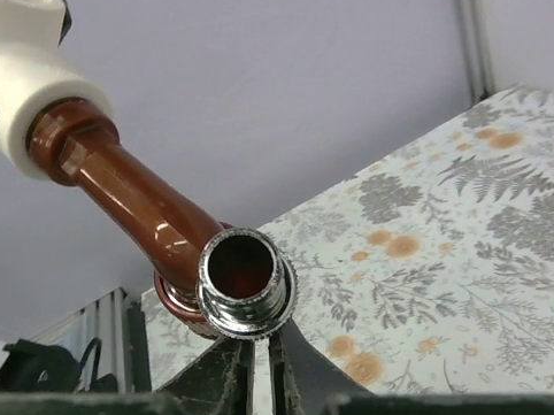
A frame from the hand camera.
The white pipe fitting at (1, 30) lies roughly thirteen centimetres from the fingertips.
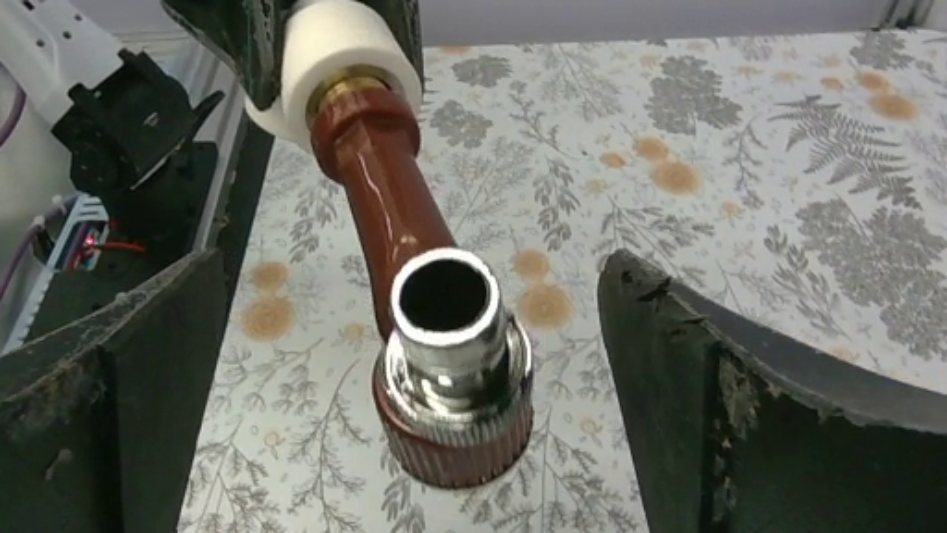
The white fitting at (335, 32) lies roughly seven centimetres from the fingertips.
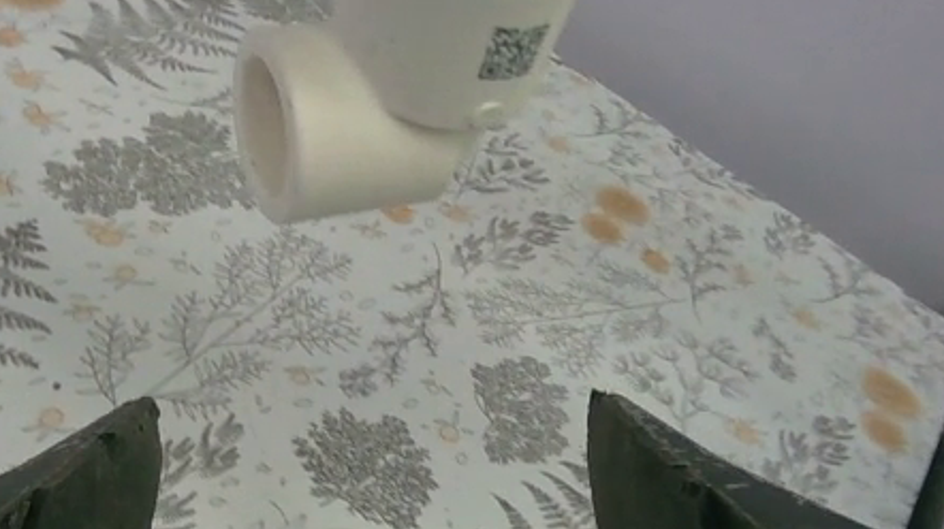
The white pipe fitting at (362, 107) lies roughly five centimetres from the fingertips.
